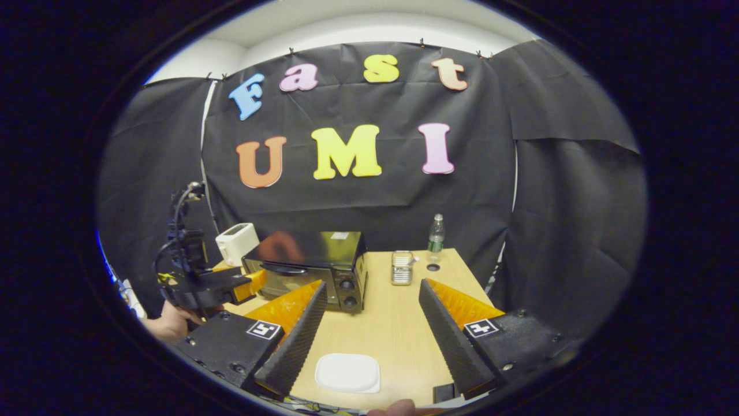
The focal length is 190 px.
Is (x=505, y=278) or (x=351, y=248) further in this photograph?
(x=505, y=278)

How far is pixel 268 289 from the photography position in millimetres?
462

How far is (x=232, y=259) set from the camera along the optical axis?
2.053ft

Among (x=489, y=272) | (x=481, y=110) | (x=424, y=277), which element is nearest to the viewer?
(x=424, y=277)

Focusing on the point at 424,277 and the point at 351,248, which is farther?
the point at 424,277

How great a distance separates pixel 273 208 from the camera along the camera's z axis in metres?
0.92

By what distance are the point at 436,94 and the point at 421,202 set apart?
690 mm

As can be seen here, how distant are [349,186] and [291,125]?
0.50 metres

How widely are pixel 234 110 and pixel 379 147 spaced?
0.93m

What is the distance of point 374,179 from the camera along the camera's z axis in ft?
3.00

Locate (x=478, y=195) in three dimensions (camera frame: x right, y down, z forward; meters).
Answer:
(0.584, -0.107, 0.870)

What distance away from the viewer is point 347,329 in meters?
0.41

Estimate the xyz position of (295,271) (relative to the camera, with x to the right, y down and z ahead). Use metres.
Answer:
(-0.186, 0.164, 0.408)

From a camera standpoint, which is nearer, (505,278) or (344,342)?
(344,342)

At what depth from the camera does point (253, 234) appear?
0.77 metres

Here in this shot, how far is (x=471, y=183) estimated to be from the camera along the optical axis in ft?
2.83

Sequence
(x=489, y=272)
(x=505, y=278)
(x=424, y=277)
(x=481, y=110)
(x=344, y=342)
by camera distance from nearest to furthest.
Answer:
1. (x=344, y=342)
2. (x=424, y=277)
3. (x=481, y=110)
4. (x=505, y=278)
5. (x=489, y=272)

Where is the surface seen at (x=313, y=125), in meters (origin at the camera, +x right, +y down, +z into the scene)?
(-0.294, -0.512, 0.824)

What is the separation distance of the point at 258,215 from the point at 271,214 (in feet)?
0.28

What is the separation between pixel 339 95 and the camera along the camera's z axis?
2.533ft

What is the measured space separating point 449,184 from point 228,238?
1.10 metres

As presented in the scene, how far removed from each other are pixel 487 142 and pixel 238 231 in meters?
1.35

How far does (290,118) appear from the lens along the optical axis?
31.39 inches
